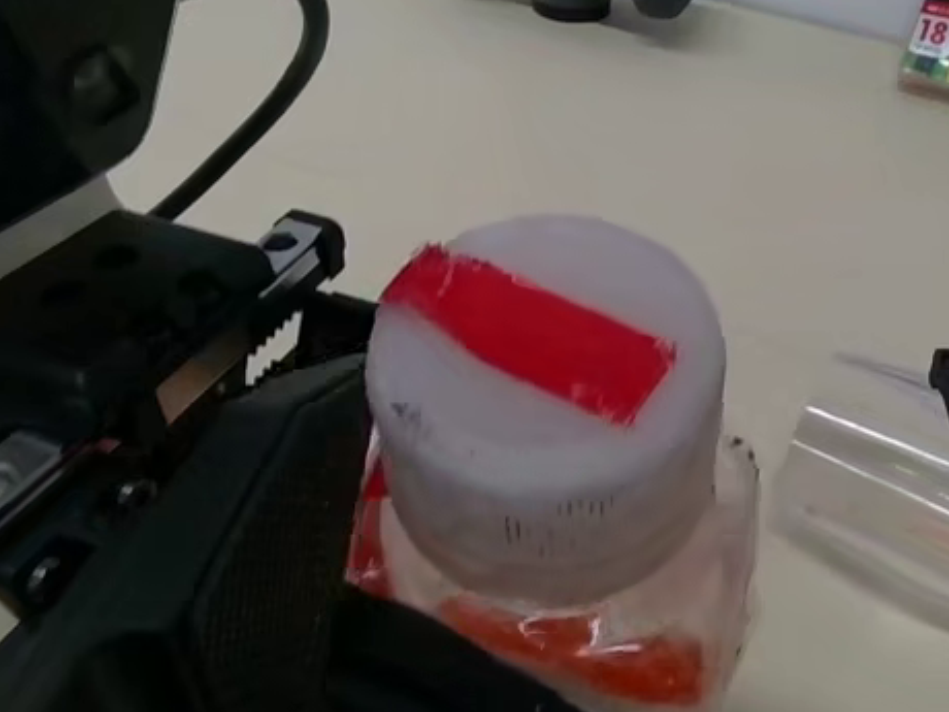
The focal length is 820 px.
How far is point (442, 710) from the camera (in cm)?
10.0
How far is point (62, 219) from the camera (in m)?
0.129
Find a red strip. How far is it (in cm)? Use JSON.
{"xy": [551, 343], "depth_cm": 9.2}
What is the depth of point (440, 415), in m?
0.088
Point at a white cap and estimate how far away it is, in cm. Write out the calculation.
Position in the image: (537, 500)
Endpoints: (374, 410), (721, 410)
Size in pixels = 721 - 374 = 347 px
Actual size: about 3.8 cm
Distance from the camera = focal length * actual size / size in pixels = 820 * 3.8 / 347 = 9.0 cm
